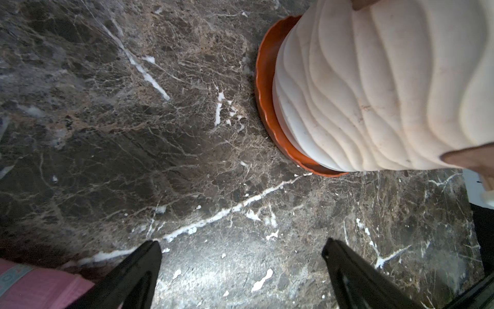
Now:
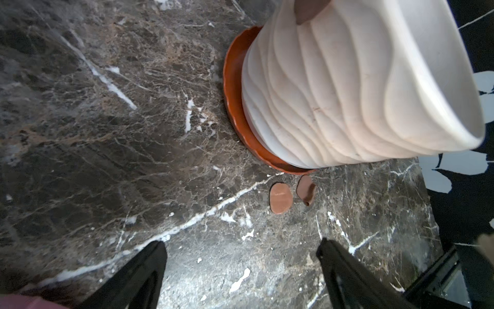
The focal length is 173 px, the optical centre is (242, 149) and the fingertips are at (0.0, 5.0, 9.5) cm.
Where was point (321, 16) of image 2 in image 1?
[386, 0]
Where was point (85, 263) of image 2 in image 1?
[118, 247]
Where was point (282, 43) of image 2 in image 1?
[329, 32]
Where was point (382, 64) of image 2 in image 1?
[467, 57]
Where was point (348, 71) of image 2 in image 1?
[416, 64]
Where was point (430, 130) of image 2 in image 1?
out of view
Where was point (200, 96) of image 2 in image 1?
[230, 89]
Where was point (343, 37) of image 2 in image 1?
[415, 24]
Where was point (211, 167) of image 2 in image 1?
[239, 162]
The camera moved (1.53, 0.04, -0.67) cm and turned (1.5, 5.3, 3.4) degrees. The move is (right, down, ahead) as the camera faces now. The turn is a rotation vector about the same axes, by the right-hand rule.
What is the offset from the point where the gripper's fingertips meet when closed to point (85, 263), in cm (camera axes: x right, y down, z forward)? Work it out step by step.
Match in image 1: (118, 247)
Lens distortion: small
Corrected for the turn = (118, 247) rotated by (-1.5, -5.3, -3.4) degrees = (97, 269)
Parallax in x = 97 - 85 = 12 px
Pixels from centre = 97 - 242 = -145 px
Depth = (focal length * move right - pixels from centre * move ahead) / parallax = (173 * 1.53 - (-145) * (-0.67)) / 12 = (264.69 - 97.15) / 12 = 167.54 / 12 = 14.0 cm
Right of the camera: about -12.7 cm
Down from the camera: about 8.6 cm
From the fingertips = (right, down, depth) - fingertips = (-12.7, 8.6, 14.0) - (0.0, 5.0, 9.5) = (-12.7, 3.6, 4.5) cm
Would the fingertips close on that exact spot? no
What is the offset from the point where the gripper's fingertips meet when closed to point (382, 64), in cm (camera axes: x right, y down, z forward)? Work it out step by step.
Match in image 1: (467, 57)
Lens distortion: small
Corrected for the turn = (467, 57) rotated by (-1.5, -5.3, -3.4) degrees = (421, 61)
Parallax in x = 421 - 382 = 39 px
Pixels from centre = 421 - 242 = 179 px
Depth = (focal length * move right - pixels from centre * move ahead) / parallax = (173 * 1.53 - 179 * (-0.67)) / 39 = (264.69 - (-119.93)) / 39 = 384.62 / 39 = 9.9 cm
Right of the camera: about 8.0 cm
Down from the camera: about -4.5 cm
From the fingertips = (right, down, depth) - fingertips = (8.0, -4.5, 9.9) - (0.0, 5.0, 9.5) = (8.0, -9.5, 0.4) cm
Would the fingertips close on that exact spot? no
